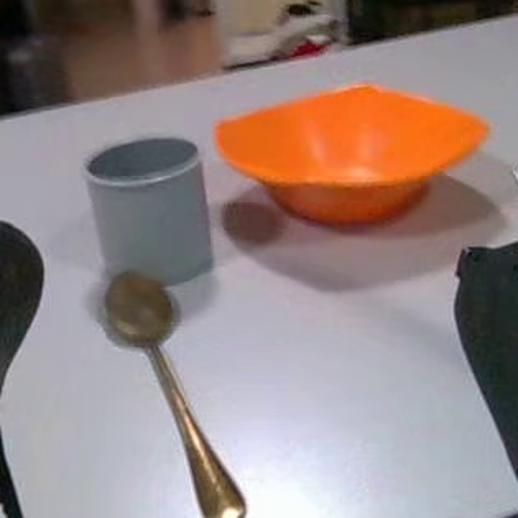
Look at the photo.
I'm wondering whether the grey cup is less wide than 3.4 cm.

No.

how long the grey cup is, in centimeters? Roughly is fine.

10 cm.

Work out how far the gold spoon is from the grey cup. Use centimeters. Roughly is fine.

12 cm.

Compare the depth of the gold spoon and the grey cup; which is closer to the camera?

The gold spoon.

